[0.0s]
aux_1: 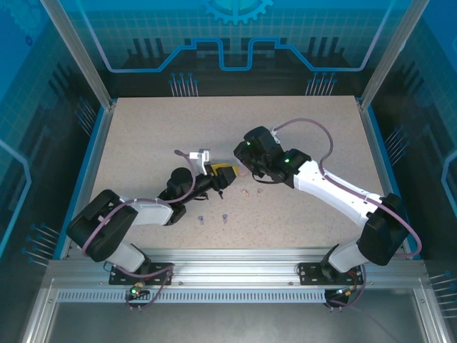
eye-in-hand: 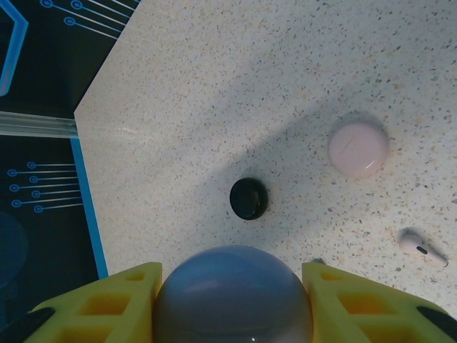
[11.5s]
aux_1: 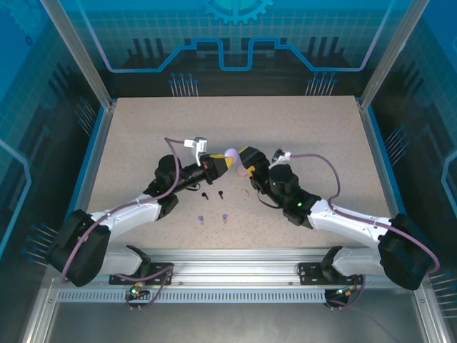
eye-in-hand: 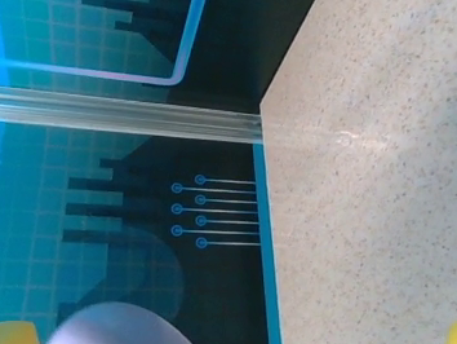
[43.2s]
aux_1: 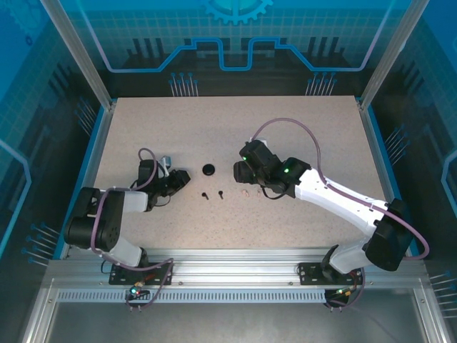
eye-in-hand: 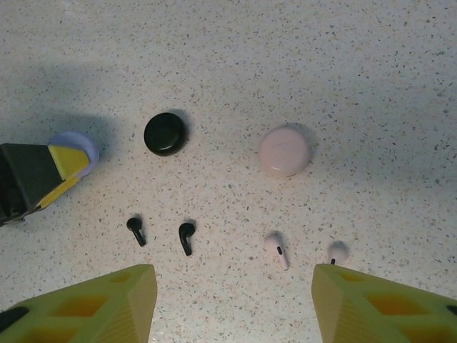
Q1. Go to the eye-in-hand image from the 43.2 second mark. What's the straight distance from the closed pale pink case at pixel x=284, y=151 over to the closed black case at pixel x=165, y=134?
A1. Approx. 12.8 cm

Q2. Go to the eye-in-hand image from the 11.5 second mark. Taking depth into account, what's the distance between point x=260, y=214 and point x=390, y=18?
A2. Approx. 43.7 cm

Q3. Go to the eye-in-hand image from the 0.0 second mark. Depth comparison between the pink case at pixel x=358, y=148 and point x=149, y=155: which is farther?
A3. Point x=149, y=155

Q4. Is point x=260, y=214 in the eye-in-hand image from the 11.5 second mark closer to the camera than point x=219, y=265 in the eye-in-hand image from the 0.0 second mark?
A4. No

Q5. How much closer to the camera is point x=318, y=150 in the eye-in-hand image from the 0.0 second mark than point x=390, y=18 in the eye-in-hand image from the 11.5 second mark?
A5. 19.2 cm

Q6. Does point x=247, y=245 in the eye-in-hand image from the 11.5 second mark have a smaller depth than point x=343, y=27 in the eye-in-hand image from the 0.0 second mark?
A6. No

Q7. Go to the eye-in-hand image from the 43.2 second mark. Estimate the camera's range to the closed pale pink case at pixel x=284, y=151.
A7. Approx. 26.5 cm

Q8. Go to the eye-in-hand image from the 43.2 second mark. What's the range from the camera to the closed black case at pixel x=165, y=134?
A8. Approx. 30.2 cm

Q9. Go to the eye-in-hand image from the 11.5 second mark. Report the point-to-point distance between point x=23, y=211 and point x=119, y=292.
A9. Approx. 18.8 cm

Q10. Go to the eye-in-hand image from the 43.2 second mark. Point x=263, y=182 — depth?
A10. Approx. 28.3 cm

